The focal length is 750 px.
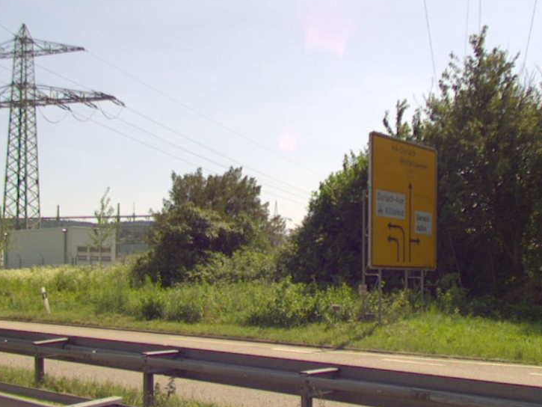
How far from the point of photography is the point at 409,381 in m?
11.7

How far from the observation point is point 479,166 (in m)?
24.3

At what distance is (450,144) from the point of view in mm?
25714

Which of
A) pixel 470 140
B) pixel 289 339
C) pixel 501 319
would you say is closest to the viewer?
pixel 289 339

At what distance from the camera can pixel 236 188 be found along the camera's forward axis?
38.7 metres

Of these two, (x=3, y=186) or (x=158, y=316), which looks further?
(x=3, y=186)

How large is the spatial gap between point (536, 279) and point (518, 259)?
3061mm

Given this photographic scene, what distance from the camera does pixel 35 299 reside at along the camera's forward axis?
29830mm

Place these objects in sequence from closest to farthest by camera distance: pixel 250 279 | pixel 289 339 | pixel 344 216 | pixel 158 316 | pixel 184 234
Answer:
pixel 289 339 < pixel 158 316 < pixel 344 216 < pixel 250 279 < pixel 184 234

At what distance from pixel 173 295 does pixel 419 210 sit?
10950 millimetres

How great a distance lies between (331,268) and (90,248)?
893 inches

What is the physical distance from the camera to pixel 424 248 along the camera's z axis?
69.0ft

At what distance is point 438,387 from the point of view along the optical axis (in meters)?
10.8

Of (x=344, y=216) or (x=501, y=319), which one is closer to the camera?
(x=501, y=319)

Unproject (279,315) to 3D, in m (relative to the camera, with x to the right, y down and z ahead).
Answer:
(0.23, 3.02, 20.58)

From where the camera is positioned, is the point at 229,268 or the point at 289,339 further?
the point at 229,268

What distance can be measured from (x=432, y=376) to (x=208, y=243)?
900 inches

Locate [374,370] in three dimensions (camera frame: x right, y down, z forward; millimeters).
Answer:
(1828, 2881, 13167)

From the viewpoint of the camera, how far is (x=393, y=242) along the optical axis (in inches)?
776

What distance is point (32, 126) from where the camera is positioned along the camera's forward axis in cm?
6957

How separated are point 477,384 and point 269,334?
868 centimetres

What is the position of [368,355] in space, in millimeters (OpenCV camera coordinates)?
(2161, 3307, 16603)

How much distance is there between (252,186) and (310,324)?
2063cm
